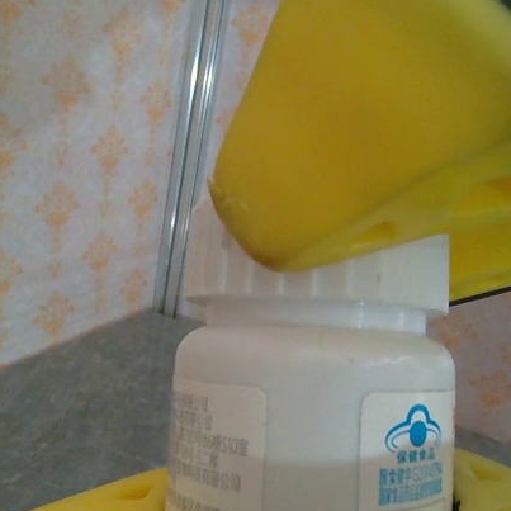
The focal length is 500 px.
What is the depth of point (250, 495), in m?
0.06
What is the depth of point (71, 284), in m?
0.58
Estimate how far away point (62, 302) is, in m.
0.58
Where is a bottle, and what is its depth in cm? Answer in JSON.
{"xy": [315, 473], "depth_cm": 6.2}
